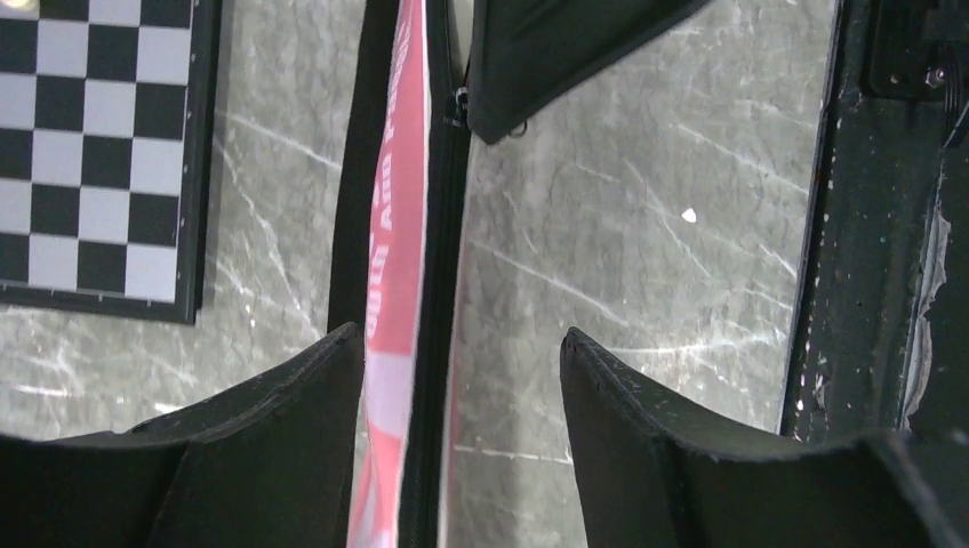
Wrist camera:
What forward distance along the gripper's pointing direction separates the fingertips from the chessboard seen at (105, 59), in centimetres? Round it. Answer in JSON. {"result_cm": 23}
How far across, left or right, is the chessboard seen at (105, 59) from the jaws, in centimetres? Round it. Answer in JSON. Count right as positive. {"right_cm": -25}
